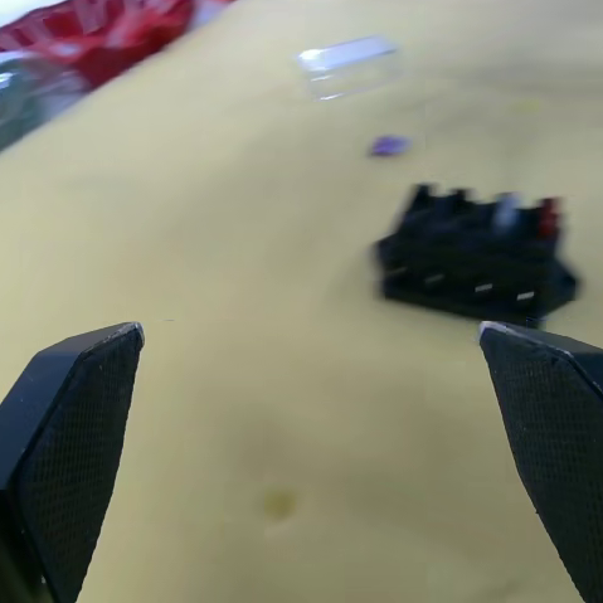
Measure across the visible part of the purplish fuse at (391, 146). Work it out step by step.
Real size ≈ 2.3 cm
Endpoints: (371, 146), (409, 146)
Apparent size = 409 - 371 = 38 px
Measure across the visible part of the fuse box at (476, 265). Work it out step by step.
Real size ≈ 4.8 cm
Endpoints: (471, 318), (484, 203)
Apparent size = √((484 - 471)² + (318 - 203)²) = 116 px
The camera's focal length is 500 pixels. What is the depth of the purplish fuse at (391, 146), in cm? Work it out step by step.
Distance = focal length × real size / apparent size = 500 × 2.3 / 38 = 30.3 cm
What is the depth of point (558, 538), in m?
0.075
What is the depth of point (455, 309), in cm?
19.6
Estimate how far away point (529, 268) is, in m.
0.178
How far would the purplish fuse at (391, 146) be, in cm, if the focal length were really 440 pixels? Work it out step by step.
Distance = focal length × real size / apparent size = 440 × 2.3 / 38 = 26.6 cm
